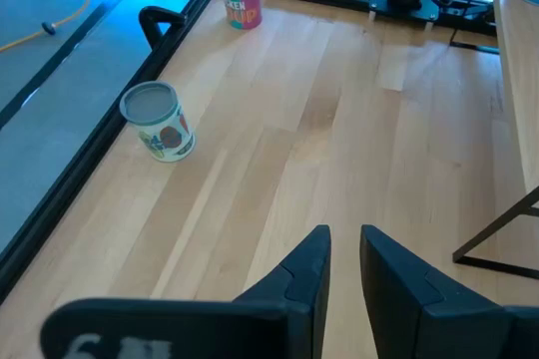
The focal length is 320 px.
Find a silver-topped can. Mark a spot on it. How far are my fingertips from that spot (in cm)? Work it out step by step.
Where the fingertips would meet: pixel (344, 239), depth: about 11.0 cm
Silver-topped can: pixel (150, 105), depth: about 38.3 cm
Ahead = object depth - fingertip depth = 38.3 - 11.0 = 27.3 cm
Right of the fingertips: about -20.6 cm
Down from the fingertips: about -11.2 cm
Straight-line distance = sqrt(ahead^2 + right^2 + down^2) = sqrt(27.3^2 + (-20.6)^2 + (-11.2)^2) = 36.0 cm
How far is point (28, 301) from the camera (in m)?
0.344
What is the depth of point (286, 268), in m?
0.073
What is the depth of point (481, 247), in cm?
39.4
